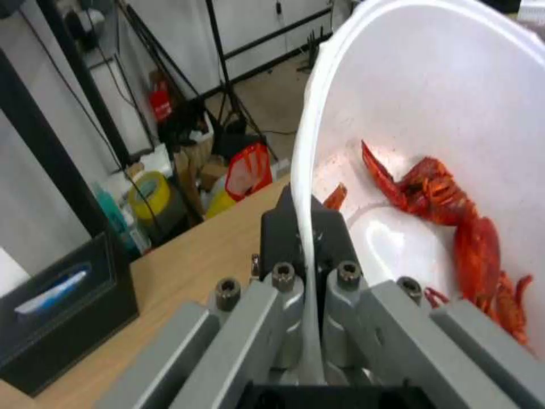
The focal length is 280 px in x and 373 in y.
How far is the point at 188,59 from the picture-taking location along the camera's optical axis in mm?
2486

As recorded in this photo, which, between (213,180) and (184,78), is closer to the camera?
(213,180)

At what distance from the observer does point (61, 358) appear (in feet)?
1.616

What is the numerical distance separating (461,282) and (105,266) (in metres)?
0.551

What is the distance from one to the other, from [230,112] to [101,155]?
3.392 feet

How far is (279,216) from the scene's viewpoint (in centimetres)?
12.7

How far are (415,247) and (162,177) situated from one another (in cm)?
83.6

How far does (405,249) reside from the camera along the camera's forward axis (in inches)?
8.19

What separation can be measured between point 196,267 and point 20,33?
74.9 centimetres

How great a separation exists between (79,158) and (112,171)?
23.7 cm

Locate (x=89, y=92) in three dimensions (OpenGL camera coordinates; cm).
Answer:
(-66.8, 31.4, -100.6)

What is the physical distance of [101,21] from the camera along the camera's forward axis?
1.701 meters

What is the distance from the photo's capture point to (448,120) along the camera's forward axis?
0.681 feet

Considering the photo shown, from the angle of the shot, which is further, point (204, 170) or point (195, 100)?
point (195, 100)

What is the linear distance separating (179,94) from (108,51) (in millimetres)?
817

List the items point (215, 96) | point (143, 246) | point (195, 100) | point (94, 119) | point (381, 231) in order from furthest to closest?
point (215, 96) > point (195, 100) > point (94, 119) > point (143, 246) > point (381, 231)

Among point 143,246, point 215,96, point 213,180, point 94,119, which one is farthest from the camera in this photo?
point 215,96

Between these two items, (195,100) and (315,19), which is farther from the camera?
(315,19)

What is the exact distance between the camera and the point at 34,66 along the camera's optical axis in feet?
2.672

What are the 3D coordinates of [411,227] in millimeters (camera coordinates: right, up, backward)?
(108, -12, -214)

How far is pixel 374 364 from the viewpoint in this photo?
85 millimetres

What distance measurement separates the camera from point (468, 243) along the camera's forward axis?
0.201m

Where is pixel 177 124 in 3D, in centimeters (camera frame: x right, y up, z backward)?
(-70.4, 46.7, -207.7)
